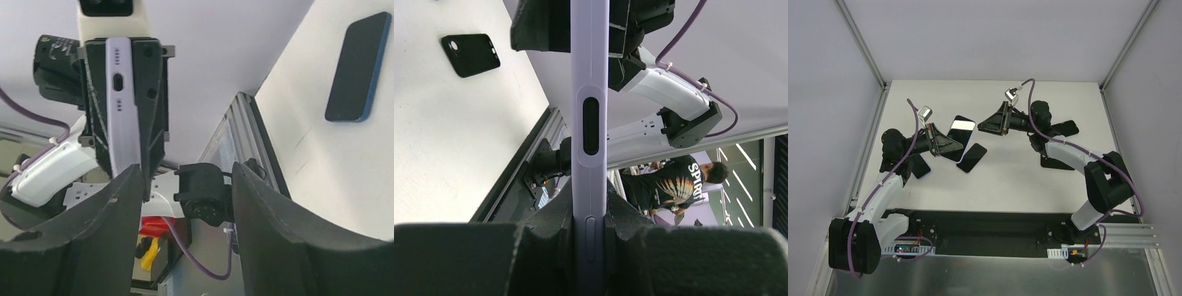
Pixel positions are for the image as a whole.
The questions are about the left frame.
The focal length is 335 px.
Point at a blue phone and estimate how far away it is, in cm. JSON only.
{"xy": [356, 66], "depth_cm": 43.6}
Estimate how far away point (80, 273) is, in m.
0.07
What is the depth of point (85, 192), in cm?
53.7
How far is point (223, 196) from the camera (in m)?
0.52
